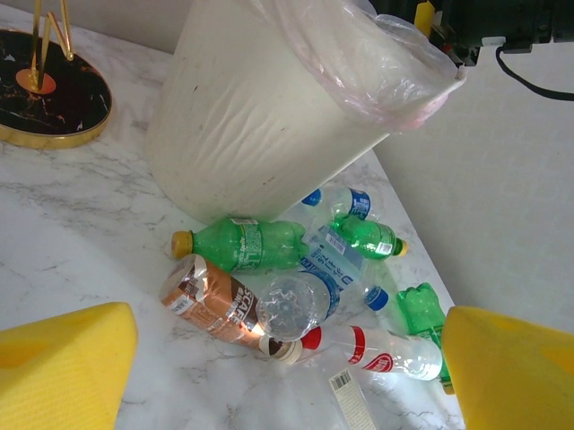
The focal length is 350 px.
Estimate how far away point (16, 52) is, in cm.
38.5
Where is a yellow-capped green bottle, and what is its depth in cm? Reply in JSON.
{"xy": [236, 244], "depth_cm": 38.5}
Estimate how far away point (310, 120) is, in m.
0.294
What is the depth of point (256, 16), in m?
0.250
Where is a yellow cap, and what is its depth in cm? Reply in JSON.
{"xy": [182, 239], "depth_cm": 37.3}
